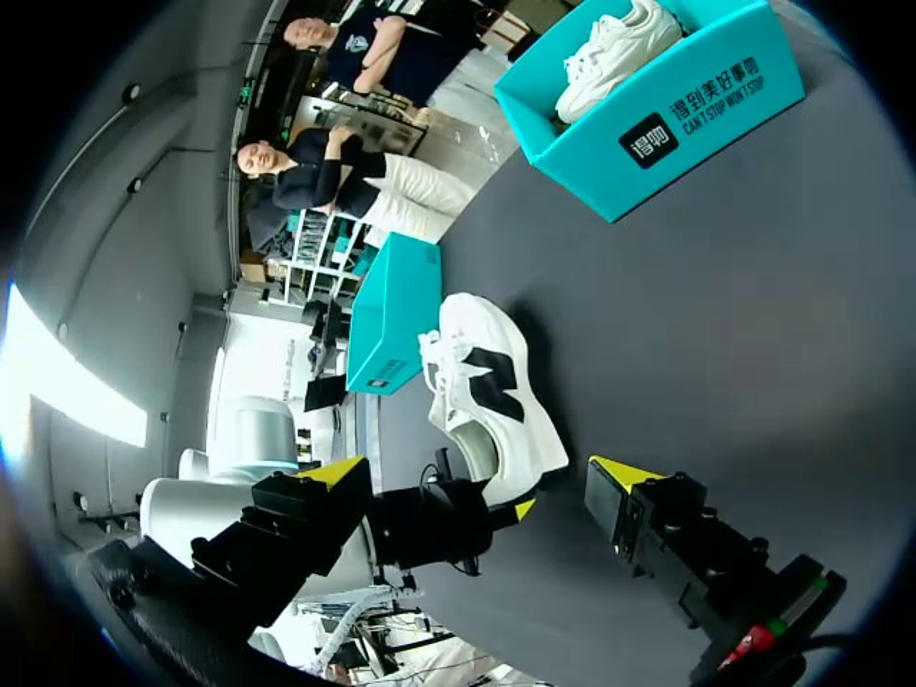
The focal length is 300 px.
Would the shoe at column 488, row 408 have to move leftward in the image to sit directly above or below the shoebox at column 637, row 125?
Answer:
No.
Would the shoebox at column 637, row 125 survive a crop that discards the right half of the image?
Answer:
No.
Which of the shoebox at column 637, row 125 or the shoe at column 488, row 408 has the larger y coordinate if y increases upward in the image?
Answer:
The shoebox.
